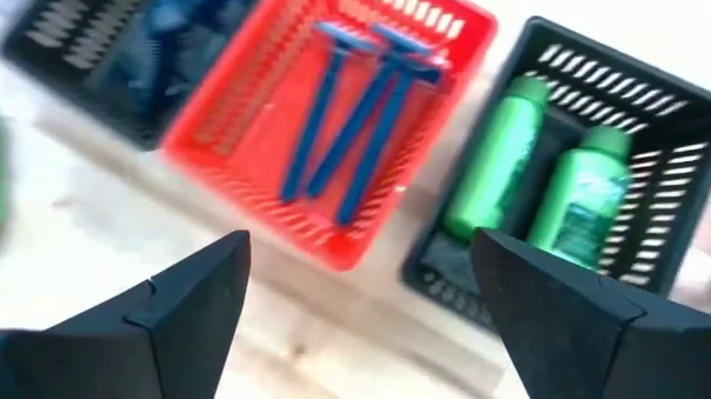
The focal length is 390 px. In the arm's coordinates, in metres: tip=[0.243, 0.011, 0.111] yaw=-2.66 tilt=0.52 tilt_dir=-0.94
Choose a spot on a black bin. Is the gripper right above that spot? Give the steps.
Black bin: at (613, 92)
Spot straight below the gripper: (369, 249)
Offset right in the image ≈ 0.136 m
Offset up in the image ≈ 0.086 m
Image right, in the arm's axes = (cos(yaw), sin(yaw)) = (cos(-2.66), sin(-2.66)) = (-0.886, -0.463)
Image up, in the arm's axes = (-sin(yaw), cos(yaw)) = (0.463, -0.886)
Move = offset right · image right + offset up · image up = 0.136 · (-0.886, -0.463) + 0.086 · (0.463, -0.886) = (-0.081, -0.139) m
Target = tip + move = (0.243, 0.011) + (-0.081, -0.139) = (0.162, -0.128) m
Length of the move = √((-0.081)² + (-0.139)²) = 0.161 m
Lined up (within 0.02 m)? 0.161 ≥ 0.02, so no
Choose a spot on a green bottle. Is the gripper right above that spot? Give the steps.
Green bottle: at (480, 200)
Spot straight below the gripper: (369, 249)
Offset right in the image ≈ 0.058 m
Offset up in the image ≈ 0.025 m
Image right, in the arm's axes = (cos(yaw), sin(yaw)) = (cos(-2.66), sin(-2.66)) = (-0.886, -0.463)
Image up, in the arm's axes = (-sin(yaw), cos(yaw)) = (0.463, -0.886)
Move = offset right · image right + offset up · image up = 0.058 · (-0.886, -0.463) + 0.025 · (0.463, -0.886) = (-0.040, -0.049) m
Target = tip + move = (0.243, 0.011) + (-0.040, -0.049) = (0.203, -0.038) m
Length of the move = √((-0.040)² + (-0.049)²) = 0.063 m
Lined up (within 0.02 m)? 0.063 ≥ 0.02, so no
